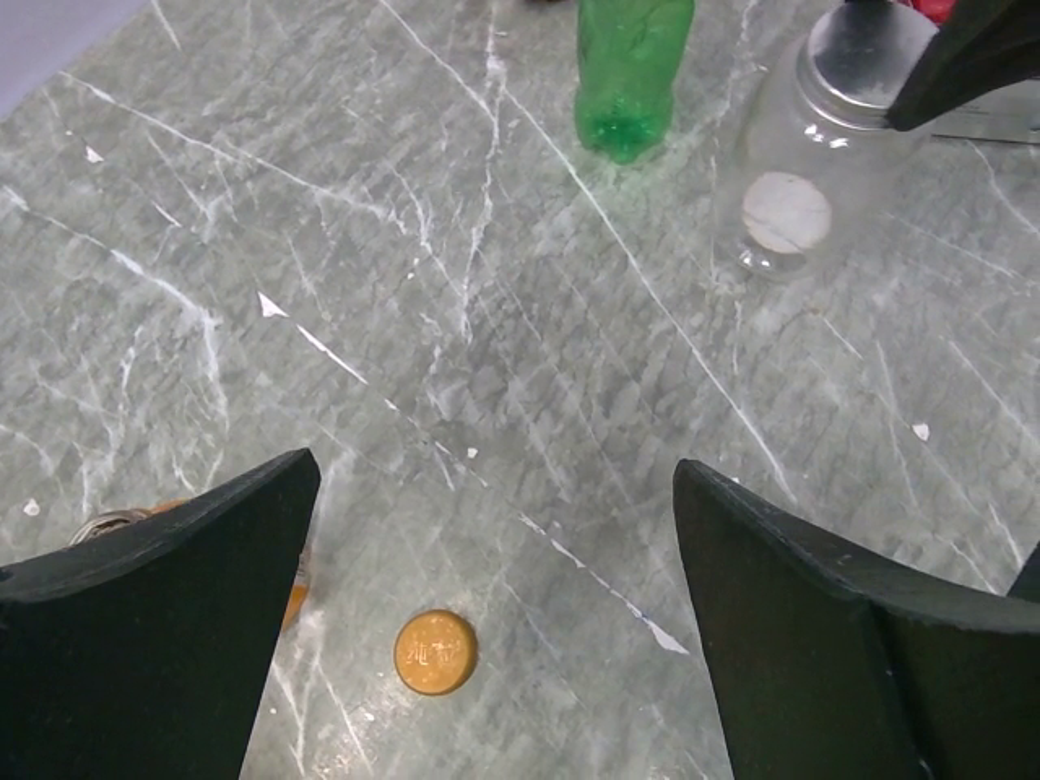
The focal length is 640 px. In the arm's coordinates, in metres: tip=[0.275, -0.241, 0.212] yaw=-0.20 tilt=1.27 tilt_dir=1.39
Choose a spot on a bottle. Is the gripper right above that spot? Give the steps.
Bottle: at (629, 39)
Going straight down, the gripper lands at: (536, 570)
Offset right in the picture: about 0.053 m
Offset up in the picture: about 0.252 m
Picture right, in the arm's axes = (cos(yaw), sin(yaw)) = (cos(-0.20), sin(-0.20)) = (0.980, -0.199)
Picture up, in the arm's axes = (-sin(yaw), cos(yaw)) = (0.199, 0.980)
Move = offset right * picture right + offset up * picture up = 0.053 * (0.980, -0.199) + 0.252 * (0.199, 0.980) = (0.102, 0.236) m
New position = tip + move = (0.275, -0.241) + (0.102, 0.236) = (0.377, -0.005) m
Distance to move = sqrt(0.102^2 + 0.236^2) = 0.257 m
Lined up (within 0.02 m)? 0.257 >= 0.02, so no
